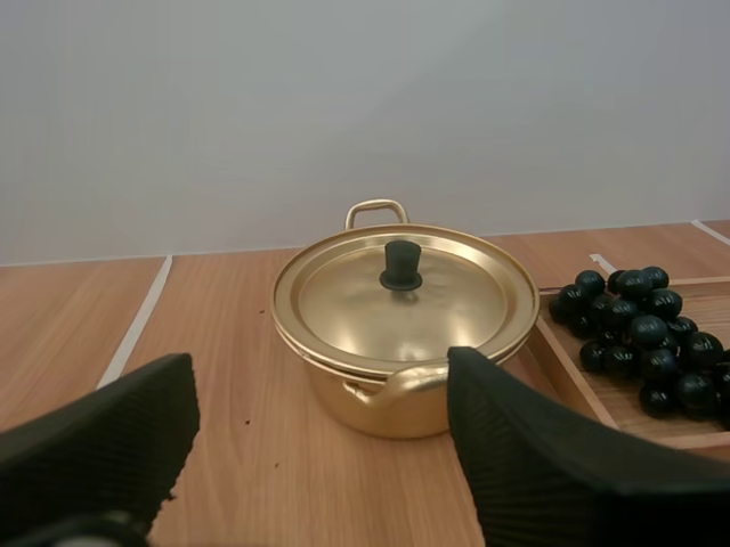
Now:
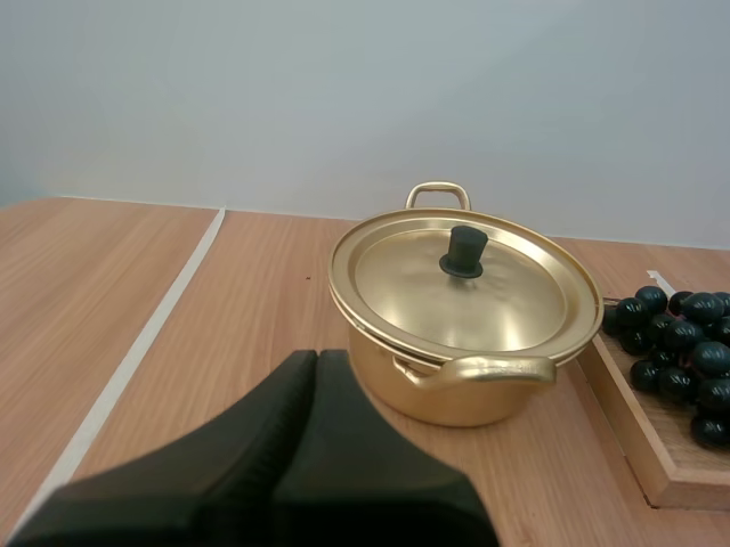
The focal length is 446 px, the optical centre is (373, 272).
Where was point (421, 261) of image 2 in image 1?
[362, 281]
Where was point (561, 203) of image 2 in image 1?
[500, 202]
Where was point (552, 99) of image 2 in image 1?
[473, 106]
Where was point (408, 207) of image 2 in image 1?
[347, 229]
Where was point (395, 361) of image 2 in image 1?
[345, 384]
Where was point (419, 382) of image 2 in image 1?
[369, 400]
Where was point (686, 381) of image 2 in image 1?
[628, 356]
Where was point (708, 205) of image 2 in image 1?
[635, 185]
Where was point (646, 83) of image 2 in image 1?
[556, 80]
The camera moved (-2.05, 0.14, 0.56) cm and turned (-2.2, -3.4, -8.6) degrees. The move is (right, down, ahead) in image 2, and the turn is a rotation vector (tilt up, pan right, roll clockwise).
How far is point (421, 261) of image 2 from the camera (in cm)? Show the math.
Same point in image 1: (362, 281)
Lens distortion: small
With the camera's turn undone = (362, 281) rotated by (2.2, 3.4, 8.6) degrees = (388, 264)
Disparity in x = 388 - 421 = -33 px
Pixels from centre = 388 - 373 = 15 px
Depth = (focal length × move right - pixels from centre × move ahead) / disparity = (446 × (-2.05) - 15 × 0.56) / (-33) = (-914.3 - 8.4) / (-33) = -922.7 / (-33) = 28.0 cm
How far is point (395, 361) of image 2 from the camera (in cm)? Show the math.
Same point in image 1: (345, 384)
Lens distortion: small
With the camera's turn undone = (345, 384) rotated by (2.2, 3.4, 8.6) degrees = (357, 362)
Disparity in x = 357 - 395 = -38 px
Pixels from centre = 357 - 373 = -16 px
Depth = (focal length × move right - pixels from centre × move ahead) / disparity = (446 × (-2.05) - (-16) × 0.56) / (-38) = (-914.3 - (-8.96)) / (-38) = -905.34 / (-38) = 23.8 cm
